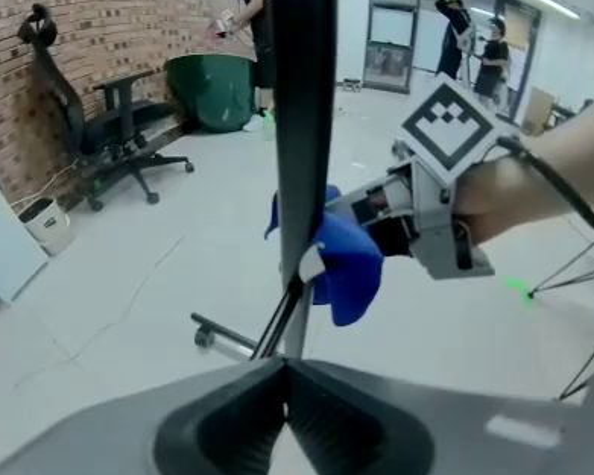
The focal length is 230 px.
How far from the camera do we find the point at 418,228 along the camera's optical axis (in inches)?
6.92

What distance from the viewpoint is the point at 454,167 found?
0.495 ft

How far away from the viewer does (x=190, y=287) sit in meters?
0.646

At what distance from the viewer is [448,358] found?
51.6 centimetres

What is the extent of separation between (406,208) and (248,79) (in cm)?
182.9

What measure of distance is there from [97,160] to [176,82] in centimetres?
78.3

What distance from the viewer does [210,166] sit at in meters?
1.259

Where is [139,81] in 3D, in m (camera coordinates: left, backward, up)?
(1.031, -1.174, 1.077)

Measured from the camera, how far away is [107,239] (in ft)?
2.572

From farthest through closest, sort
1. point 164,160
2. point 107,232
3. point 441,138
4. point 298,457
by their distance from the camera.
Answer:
point 164,160, point 107,232, point 298,457, point 441,138

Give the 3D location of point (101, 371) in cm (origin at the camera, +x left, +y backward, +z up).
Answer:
(51.0, -42.2, -35.1)

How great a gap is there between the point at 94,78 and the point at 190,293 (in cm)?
139.0

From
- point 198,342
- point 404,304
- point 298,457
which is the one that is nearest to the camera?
point 298,457

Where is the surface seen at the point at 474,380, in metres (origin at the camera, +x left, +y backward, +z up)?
(-0.480, -0.466, -0.368)

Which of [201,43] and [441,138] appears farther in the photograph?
[201,43]

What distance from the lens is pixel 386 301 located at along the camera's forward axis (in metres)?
0.647

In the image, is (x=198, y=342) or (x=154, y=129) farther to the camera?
(x=154, y=129)

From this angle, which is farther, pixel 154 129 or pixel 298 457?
pixel 154 129

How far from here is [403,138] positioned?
166 millimetres

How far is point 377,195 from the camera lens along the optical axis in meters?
0.191

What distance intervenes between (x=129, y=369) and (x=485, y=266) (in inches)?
28.28

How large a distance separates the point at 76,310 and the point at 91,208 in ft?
2.093

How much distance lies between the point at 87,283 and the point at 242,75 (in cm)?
162.1
